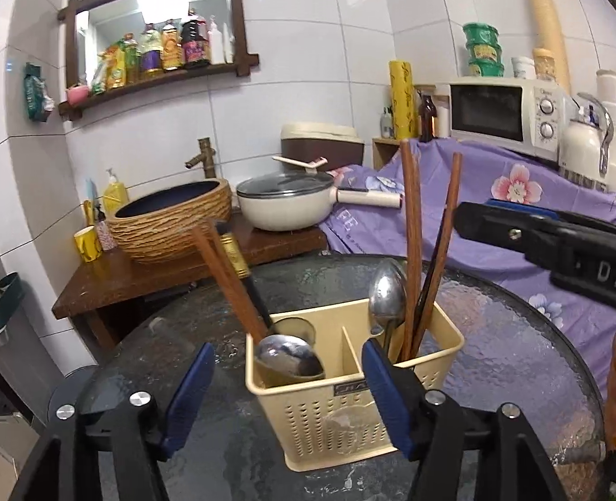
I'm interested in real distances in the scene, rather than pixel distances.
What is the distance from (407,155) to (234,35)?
3.398 feet

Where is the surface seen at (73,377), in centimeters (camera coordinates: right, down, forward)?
(-74.2, 39.0, 57.7)

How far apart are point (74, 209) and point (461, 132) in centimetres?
145.1

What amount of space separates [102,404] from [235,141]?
97.1cm

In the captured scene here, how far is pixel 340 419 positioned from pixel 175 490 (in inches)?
8.04

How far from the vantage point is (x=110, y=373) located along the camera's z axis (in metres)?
0.33

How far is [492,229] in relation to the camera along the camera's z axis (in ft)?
0.36

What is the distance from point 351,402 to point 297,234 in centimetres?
61.4

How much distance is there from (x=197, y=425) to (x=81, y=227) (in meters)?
0.94

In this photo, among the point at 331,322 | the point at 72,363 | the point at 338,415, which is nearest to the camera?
the point at 338,415

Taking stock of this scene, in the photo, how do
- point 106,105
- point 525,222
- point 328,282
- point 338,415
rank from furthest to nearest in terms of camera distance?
point 106,105, point 328,282, point 338,415, point 525,222

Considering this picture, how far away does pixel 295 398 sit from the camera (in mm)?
147

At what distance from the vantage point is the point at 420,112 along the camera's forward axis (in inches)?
36.46

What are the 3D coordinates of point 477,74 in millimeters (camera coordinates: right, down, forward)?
(625, -651, 723)

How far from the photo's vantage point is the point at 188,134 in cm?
91.5

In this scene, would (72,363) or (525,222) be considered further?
(72,363)

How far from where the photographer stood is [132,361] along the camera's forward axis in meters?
0.36

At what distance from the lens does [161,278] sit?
60.8cm

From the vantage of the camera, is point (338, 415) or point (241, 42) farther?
point (241, 42)

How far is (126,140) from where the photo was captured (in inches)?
32.27

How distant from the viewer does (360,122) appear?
1.17m

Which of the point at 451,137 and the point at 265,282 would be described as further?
the point at 451,137

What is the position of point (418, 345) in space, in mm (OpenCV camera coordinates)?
(92, 76, 207)
